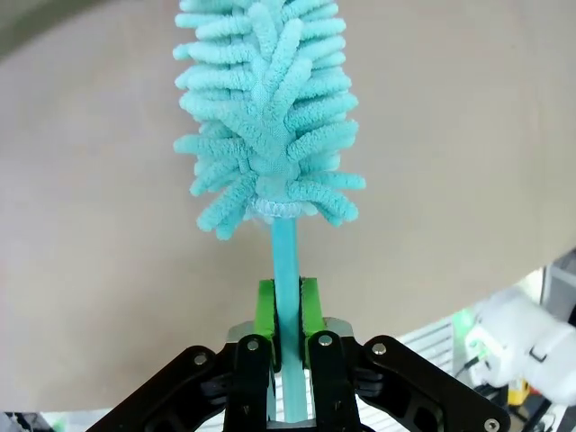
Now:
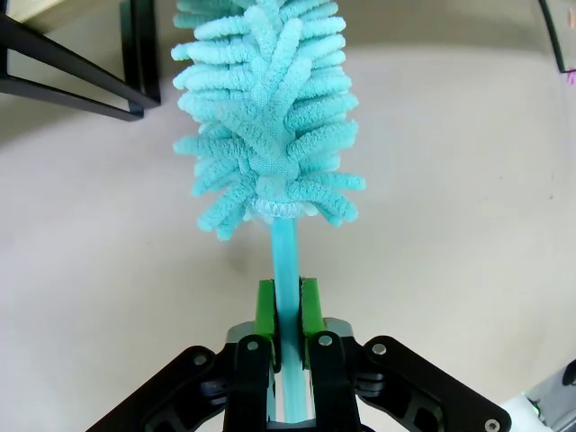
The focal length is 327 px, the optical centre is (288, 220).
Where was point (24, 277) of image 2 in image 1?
[45, 153]
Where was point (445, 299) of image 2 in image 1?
[443, 141]
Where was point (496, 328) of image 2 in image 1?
[496, 181]
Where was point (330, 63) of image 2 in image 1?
moved
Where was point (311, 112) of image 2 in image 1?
moved
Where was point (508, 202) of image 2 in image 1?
[481, 62]
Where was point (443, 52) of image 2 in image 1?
out of view
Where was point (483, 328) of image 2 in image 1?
[484, 179]
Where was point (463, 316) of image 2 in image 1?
[463, 162]
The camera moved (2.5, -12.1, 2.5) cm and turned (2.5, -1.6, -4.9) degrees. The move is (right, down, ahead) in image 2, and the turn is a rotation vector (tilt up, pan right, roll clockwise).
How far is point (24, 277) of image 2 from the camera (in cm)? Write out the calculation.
In image 1: (45, 153)
Lens distortion: too large to triangulate
Depth ≈ 22.2 cm
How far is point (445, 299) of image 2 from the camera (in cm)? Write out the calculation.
In image 1: (443, 141)
Lens distortion: too large to triangulate
Depth ≈ 26.3 cm
